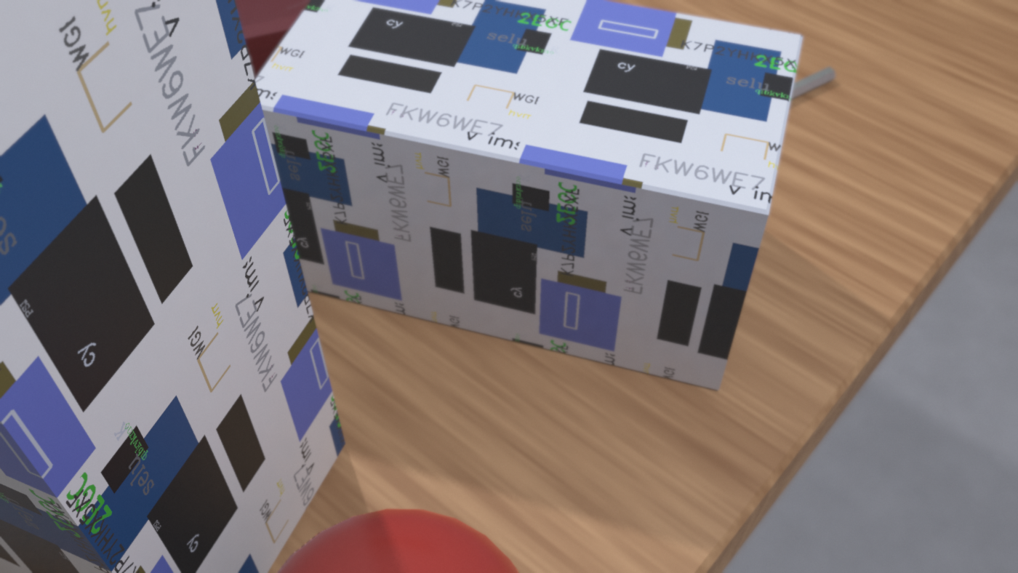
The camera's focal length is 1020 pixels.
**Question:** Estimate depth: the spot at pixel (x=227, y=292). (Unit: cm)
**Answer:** 19.3 cm

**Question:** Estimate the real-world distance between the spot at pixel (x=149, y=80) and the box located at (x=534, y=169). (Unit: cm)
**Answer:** 10.7 cm

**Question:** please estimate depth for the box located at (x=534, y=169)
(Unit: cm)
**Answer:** 24.1 cm

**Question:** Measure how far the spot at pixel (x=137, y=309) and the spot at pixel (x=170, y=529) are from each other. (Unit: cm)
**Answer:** 5.5 cm

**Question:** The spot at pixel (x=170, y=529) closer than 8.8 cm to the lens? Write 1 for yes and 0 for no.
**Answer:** 0

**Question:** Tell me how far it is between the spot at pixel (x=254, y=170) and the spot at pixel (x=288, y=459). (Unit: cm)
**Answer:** 8.3 cm

